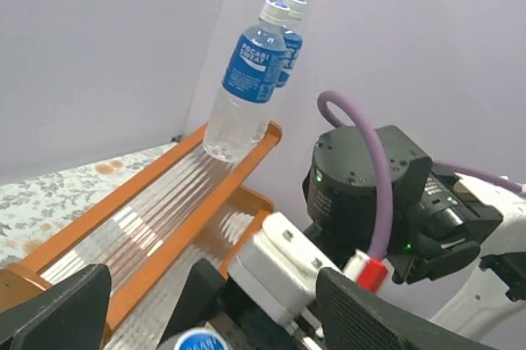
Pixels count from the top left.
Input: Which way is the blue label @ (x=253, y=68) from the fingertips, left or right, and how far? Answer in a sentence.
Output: The arm's lateral step to align the jaws with the blue label @ (x=253, y=68) is 4.7 cm right.
